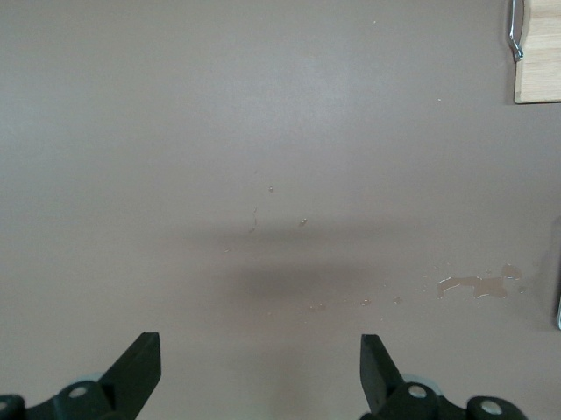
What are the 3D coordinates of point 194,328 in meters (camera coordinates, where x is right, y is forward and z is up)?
(-0.160, 0.608, -0.207)

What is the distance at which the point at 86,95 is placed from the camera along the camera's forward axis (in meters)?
0.543

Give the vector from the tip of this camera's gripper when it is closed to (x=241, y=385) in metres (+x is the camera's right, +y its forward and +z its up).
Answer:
(-0.067, 0.460, -0.255)

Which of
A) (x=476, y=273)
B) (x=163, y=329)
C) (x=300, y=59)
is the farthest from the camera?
(x=163, y=329)

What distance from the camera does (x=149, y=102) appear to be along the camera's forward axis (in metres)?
0.541

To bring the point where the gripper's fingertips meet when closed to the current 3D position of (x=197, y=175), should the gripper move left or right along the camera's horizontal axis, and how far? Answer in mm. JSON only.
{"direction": "left", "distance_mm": 130}

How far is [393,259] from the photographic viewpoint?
56.9 cm

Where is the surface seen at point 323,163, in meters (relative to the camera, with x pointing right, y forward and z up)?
(0.064, 0.546, 0.081)

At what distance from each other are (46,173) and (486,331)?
80.1 centimetres

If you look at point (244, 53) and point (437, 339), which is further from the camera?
point (437, 339)

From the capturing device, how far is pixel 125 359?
0.406 feet

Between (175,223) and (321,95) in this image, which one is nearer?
(321,95)

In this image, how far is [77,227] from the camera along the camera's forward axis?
58.4 cm

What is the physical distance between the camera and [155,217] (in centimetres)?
57.5

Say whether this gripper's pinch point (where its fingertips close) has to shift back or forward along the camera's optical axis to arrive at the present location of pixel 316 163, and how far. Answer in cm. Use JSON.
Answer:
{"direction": "forward", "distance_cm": 38.2}

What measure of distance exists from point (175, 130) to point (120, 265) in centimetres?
25.6

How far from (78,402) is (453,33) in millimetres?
607

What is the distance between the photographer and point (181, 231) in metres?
0.577

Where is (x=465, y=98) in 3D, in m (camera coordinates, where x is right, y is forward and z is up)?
(0.280, 0.519, 0.178)

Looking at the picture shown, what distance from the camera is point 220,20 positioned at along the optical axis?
20.24 inches

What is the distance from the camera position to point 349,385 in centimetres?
61.4

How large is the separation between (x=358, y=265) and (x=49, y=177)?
545 mm

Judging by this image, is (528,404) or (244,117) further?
(528,404)

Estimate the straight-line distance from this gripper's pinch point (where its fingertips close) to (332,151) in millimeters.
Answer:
421

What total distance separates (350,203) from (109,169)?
0.404 meters

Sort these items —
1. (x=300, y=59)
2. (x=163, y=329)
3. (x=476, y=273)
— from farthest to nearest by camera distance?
(x=163, y=329) → (x=476, y=273) → (x=300, y=59)

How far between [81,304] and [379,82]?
638 millimetres
